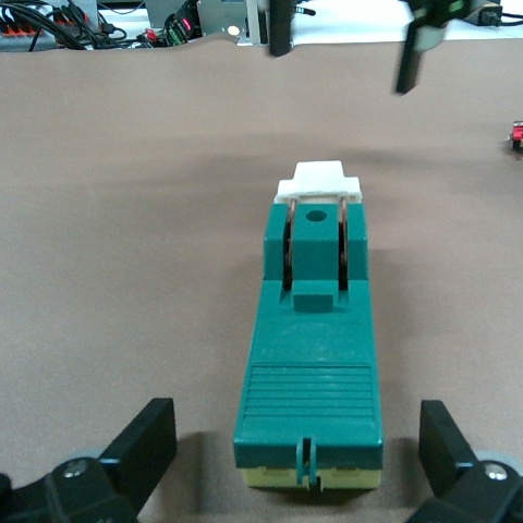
Give the horizontal offset in the image from the fingertips to the load switch. Measure in m. Answer in JSON. Count right as positive.
Answer: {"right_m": 0.006}
